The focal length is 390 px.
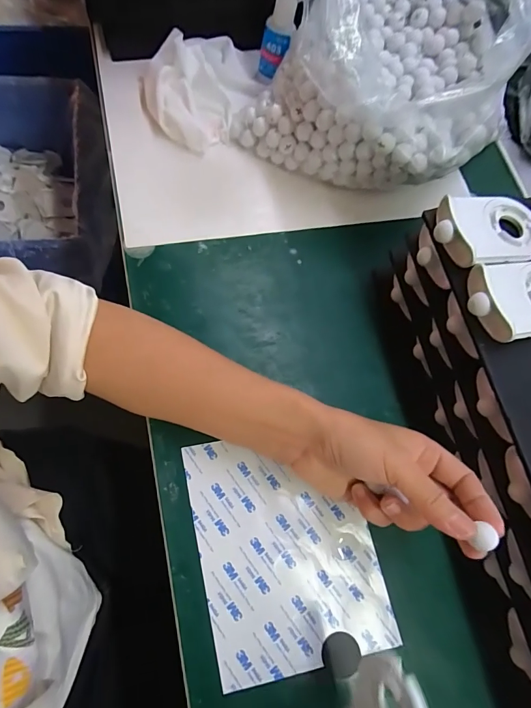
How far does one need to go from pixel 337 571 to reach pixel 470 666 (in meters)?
0.13

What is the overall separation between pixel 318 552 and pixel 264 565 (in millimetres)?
44

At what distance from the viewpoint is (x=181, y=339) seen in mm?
289

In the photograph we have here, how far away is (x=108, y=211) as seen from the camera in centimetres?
69.8

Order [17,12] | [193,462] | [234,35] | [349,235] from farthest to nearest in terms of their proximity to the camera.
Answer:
[17,12] → [234,35] → [349,235] → [193,462]

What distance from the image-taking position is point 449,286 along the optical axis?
345 mm

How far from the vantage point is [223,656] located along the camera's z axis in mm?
254

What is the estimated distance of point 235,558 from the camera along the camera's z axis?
0.920 feet

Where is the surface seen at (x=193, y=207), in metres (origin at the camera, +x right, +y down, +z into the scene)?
(-0.091, -0.171, 0.476)

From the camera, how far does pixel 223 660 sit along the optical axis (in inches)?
9.96

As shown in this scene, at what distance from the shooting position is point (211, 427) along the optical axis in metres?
0.28

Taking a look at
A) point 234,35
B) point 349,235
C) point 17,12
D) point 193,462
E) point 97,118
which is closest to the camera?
point 193,462

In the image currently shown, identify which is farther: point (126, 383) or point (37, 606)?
point (37, 606)

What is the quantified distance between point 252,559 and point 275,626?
4.9 centimetres

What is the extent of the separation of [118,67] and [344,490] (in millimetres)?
518

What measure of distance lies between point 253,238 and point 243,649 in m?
0.36

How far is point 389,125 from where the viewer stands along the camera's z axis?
36.7 centimetres

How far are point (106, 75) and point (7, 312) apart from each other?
369mm

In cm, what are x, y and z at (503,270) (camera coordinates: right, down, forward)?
(17.1, -5.7, 31.8)

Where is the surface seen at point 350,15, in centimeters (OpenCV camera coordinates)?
(6.6, -27.9, 36.7)

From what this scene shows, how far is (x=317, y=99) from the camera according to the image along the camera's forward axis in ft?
1.27

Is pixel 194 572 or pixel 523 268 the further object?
pixel 523 268

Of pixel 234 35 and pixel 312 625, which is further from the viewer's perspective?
pixel 234 35
